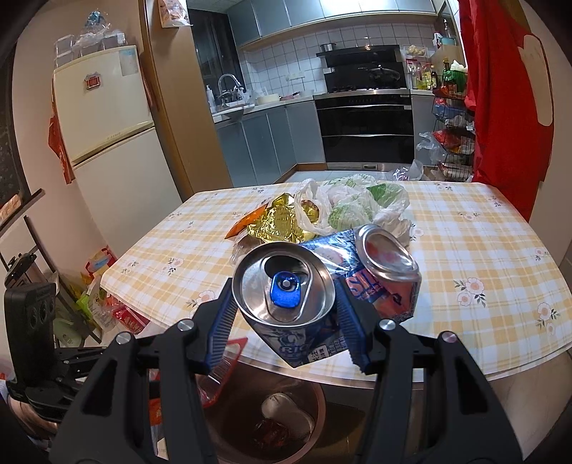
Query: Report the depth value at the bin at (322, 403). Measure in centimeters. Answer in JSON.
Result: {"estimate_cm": 26.9}
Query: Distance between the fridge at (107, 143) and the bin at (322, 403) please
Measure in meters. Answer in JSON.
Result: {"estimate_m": 1.140}
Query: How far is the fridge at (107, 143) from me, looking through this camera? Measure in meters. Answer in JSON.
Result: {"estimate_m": 0.671}
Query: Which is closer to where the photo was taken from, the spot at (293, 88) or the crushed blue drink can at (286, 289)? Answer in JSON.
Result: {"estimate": "crushed blue drink can at (286, 289)"}
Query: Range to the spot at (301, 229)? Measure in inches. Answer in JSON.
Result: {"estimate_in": 15.4}
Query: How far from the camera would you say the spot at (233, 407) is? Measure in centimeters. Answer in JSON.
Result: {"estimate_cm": 36.5}
